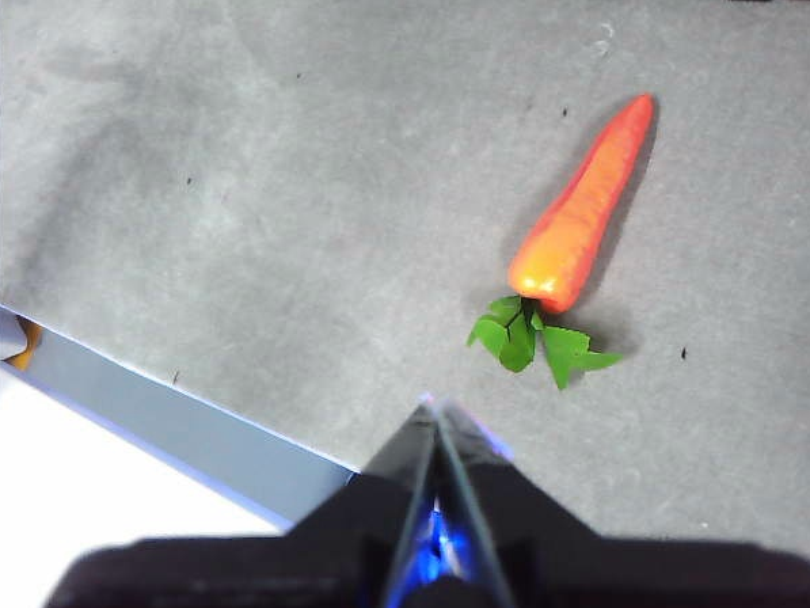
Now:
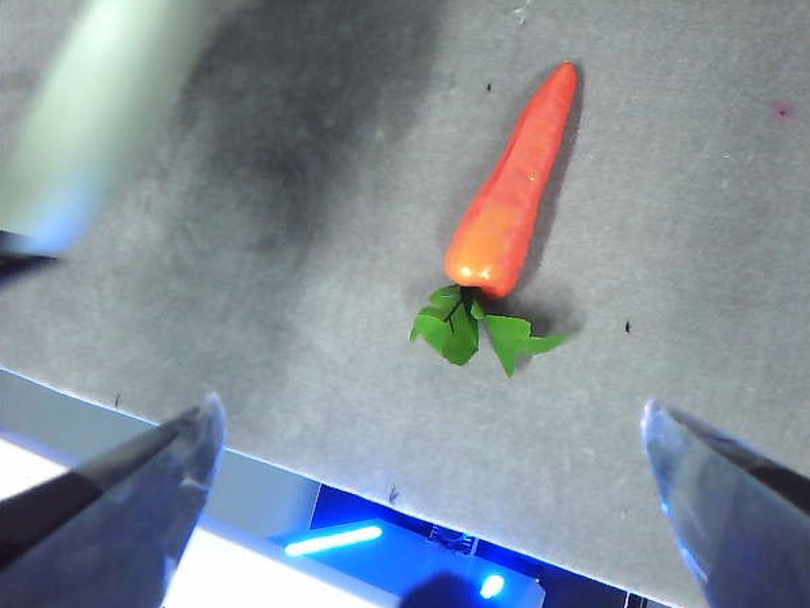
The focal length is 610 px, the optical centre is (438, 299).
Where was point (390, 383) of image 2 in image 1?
[441, 386]
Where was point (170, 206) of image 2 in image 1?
[246, 200]
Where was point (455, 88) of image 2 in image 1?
[531, 111]
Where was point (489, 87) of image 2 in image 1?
[565, 112]
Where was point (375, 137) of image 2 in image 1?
[450, 151]
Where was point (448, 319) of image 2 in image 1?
[506, 327]
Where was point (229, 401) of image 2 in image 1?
[283, 388]
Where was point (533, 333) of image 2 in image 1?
[591, 348]
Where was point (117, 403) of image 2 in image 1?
[175, 381]
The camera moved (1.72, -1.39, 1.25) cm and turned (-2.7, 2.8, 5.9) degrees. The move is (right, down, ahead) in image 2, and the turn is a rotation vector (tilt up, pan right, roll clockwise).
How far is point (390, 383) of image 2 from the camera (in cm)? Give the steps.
Match in image 1: (441, 386)
Lens distortion: small
With the camera's turn undone = (441, 386) rotated by (2.7, -2.8, -5.9) degrees = (419, 358)
Parallax in x = 419 - 390 = 29 px
Pixels from centre = 419 - 438 = -19 px
Depth = (focal length * move right - pixels from centre * move ahead) / parallax = (610 * 1.72 - (-19) * 1.25) / 29 = (1049.2 - (-23.75)) / 29 = 1072.95 / 29 = 37.0 cm
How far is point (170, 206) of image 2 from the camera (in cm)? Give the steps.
Match in image 1: (246, 200)
Lens distortion: small
With the camera's turn undone = (246, 200) rotated by (2.7, -2.8, -5.9) degrees = (200, 191)
Parallax in x = 200 - 170 = 30 px
Pixels from centre = 200 - 438 = -238 px
Depth = (focal length * move right - pixels from centre * move ahead) / parallax = (610 * 1.72 - (-238) * 1.25) / 30 = (1049.2 - (-297.5)) / 30 = 1346.7 / 30 = 44.9 cm
